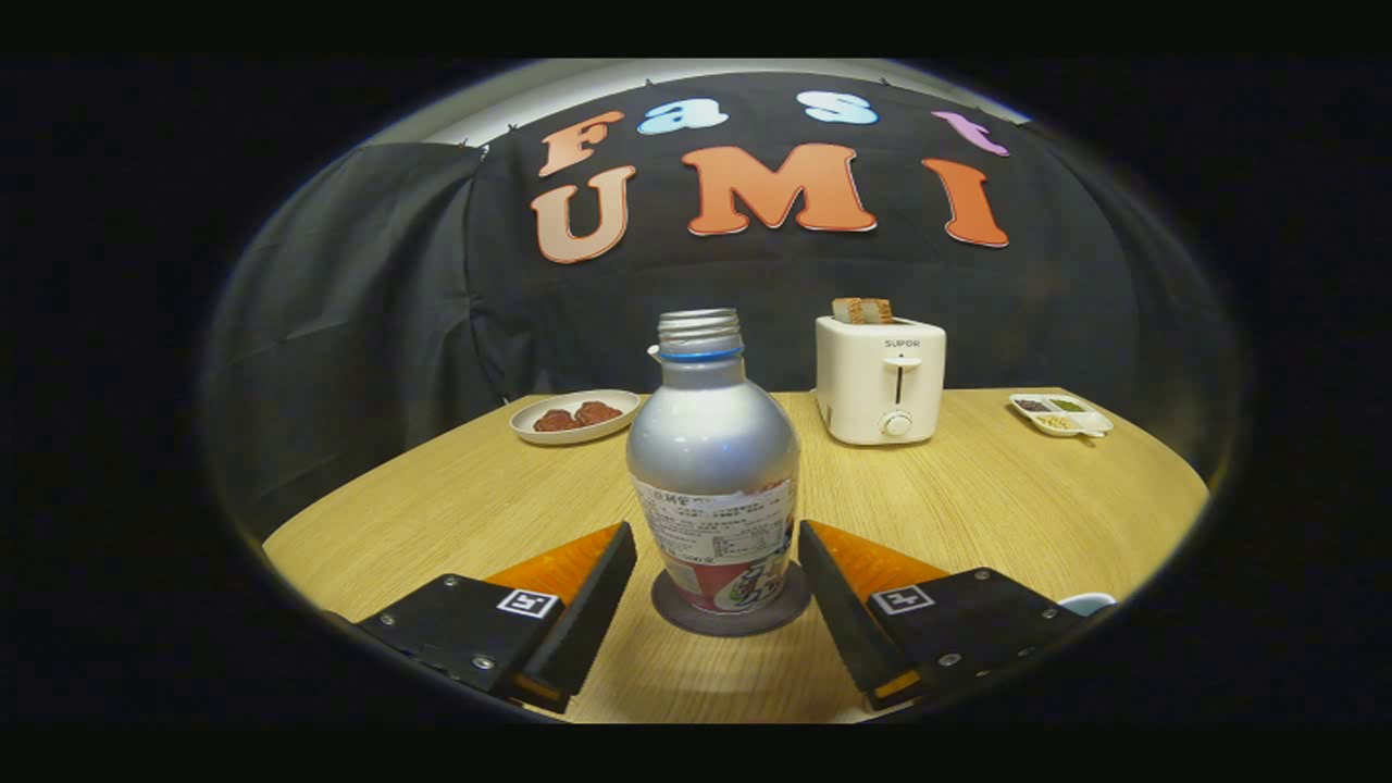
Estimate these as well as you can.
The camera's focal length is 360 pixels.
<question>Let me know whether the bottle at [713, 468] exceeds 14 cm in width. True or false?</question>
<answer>false</answer>
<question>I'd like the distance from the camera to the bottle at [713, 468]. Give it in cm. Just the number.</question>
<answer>11.8</answer>
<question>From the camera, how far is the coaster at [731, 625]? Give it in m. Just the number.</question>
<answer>0.161</answer>
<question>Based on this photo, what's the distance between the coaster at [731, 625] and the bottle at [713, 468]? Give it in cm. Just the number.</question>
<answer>12.3</answer>
